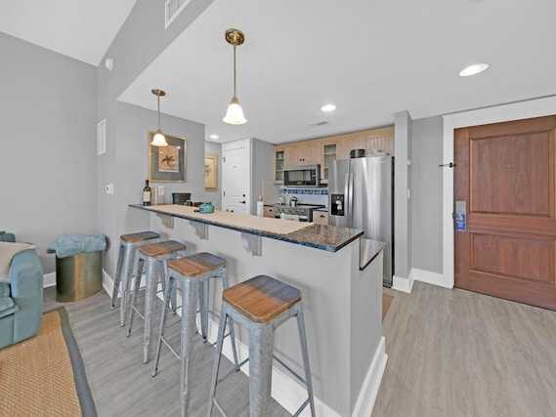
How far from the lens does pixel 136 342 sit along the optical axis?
1763 millimetres

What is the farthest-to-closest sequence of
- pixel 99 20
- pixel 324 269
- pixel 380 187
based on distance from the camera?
pixel 380 187, pixel 99 20, pixel 324 269

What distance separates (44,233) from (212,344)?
8.52 ft

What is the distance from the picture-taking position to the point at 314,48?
1.54 meters

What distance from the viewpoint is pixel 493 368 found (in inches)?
66.2

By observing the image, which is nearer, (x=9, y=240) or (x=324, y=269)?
(x=324, y=269)

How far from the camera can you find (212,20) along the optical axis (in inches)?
49.6

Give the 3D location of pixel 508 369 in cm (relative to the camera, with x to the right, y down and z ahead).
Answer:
(162, 114, 168)

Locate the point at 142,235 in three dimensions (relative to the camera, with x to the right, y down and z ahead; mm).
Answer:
(-1369, 276, 2157)

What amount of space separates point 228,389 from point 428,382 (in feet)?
4.32

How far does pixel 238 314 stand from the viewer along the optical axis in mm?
1003

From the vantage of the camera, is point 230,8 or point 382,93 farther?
point 382,93

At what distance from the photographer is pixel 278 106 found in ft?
8.66

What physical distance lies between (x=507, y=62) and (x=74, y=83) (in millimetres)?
4511

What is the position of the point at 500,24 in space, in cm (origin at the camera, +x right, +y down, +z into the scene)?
(131, -109, 140)

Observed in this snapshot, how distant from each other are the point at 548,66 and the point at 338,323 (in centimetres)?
262

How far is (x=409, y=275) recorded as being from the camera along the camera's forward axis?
3077 mm

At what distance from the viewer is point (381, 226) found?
3113 millimetres

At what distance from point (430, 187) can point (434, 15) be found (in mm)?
2337

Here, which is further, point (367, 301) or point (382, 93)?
point (382, 93)

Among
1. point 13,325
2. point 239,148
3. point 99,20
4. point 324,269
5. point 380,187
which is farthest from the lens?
point 239,148

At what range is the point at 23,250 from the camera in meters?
1.98

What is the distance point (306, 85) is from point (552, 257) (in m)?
3.12
